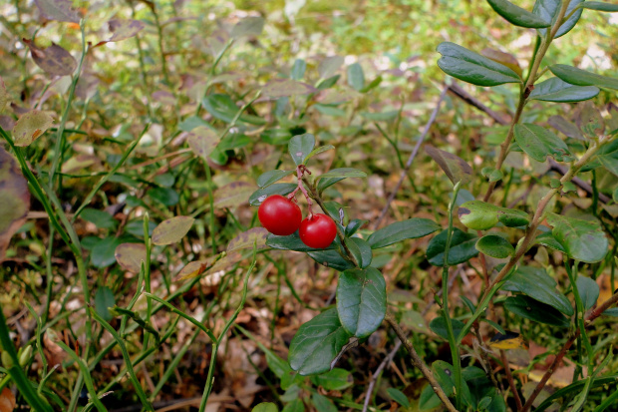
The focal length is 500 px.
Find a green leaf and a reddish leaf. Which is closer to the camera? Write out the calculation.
Green leaf: at (473, 67), depth ≈ 10.8 cm
Reddish leaf: at (52, 59), depth ≈ 15.3 cm
Comparison: 10.8 < 15.3
Answer: green leaf
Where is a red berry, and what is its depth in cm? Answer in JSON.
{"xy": [279, 215], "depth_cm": 9.6}
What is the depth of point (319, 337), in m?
0.107
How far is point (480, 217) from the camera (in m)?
0.100
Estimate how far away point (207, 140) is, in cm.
15.0
